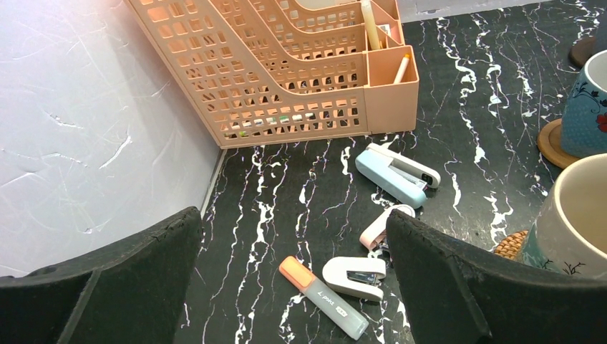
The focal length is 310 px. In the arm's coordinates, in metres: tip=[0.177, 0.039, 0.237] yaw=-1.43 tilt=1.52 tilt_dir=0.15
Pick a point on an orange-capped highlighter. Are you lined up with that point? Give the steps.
Orange-capped highlighter: at (344, 315)
Where the gripper would land if lowered vertically: (343, 315)
Offset right in the picture: about 0.001 m
Offset up in the picture: about 0.000 m
Picture right, in the arm's axes = (cos(yaw), sin(yaw)) = (cos(-1.43), sin(-1.43)) = (0.140, -0.990)
Picture up, in the arm's axes = (-sin(yaw), cos(yaw)) = (0.990, 0.140)
Move = offset right * picture right + offset up * picture up = 0.001 * (0.140, -0.990) + 0.000 * (0.990, 0.140) = (0.000, -0.001) m
Goal = tip + move = (0.177, 0.039) + (0.000, -0.001) = (0.177, 0.038) m
Length of the move = sqrt(0.000^2 + (-0.001)^2) = 0.001 m
Lined up (within 0.02 m)? 0.001 < 0.02, so yes
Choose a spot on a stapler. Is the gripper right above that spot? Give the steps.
Stapler: at (353, 274)
Where the gripper would land if lowered vertically: (343, 315)
Offset right in the picture: about 0.015 m
Offset up in the picture: about 0.039 m
Picture right, in the arm's axes = (cos(yaw), sin(yaw)) = (cos(-1.43), sin(-1.43)) = (0.140, -0.990)
Picture up, in the arm's axes = (-sin(yaw), cos(yaw)) = (0.990, 0.140)
Move = offset right * picture right + offset up * picture up = 0.015 * (0.140, -0.990) + 0.039 * (0.990, 0.140) = (0.041, -0.009) m
Goal = tip + move = (0.177, 0.039) + (0.041, -0.009) = (0.218, 0.030) m
Length of the move = sqrt(0.041^2 + (-0.009)^2) = 0.042 m
Lined up (within 0.02 m)? 0.042 >= 0.02, so no
